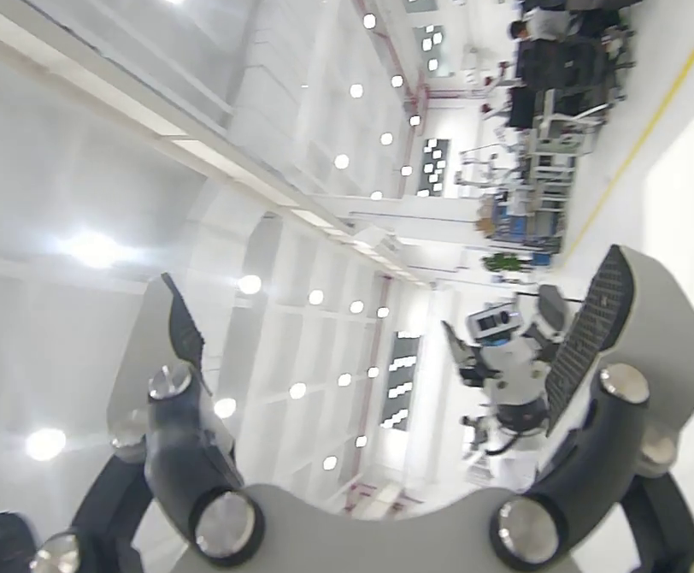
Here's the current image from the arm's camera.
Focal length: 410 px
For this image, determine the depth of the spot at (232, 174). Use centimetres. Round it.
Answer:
528 cm
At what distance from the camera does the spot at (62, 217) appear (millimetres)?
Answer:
4326 mm
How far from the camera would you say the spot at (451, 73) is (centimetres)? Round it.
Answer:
870 cm
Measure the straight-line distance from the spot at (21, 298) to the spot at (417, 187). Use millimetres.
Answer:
7073 mm
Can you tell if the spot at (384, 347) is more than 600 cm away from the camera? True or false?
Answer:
true
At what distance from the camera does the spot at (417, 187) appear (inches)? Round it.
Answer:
342 in
